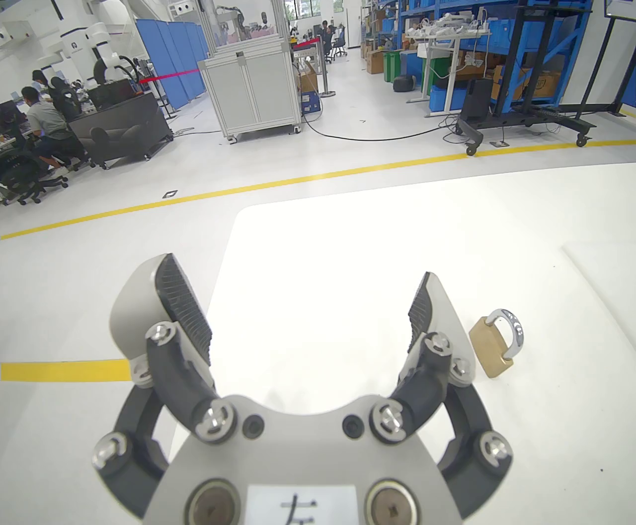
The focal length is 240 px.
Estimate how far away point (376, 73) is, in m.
4.95
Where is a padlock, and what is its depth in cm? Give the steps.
Location: (492, 347)
Opposite edges: (485, 316), (511, 365)
Span in pixels = √((511 − 485)² + (365 − 316)²) = 55 px
True span ≈ 4.3 cm
Depth = focal length × true span ÷ span in pixels = 240 × 4.3 ÷ 55 = 18.8 cm
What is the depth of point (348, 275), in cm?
31.2
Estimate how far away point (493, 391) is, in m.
0.20
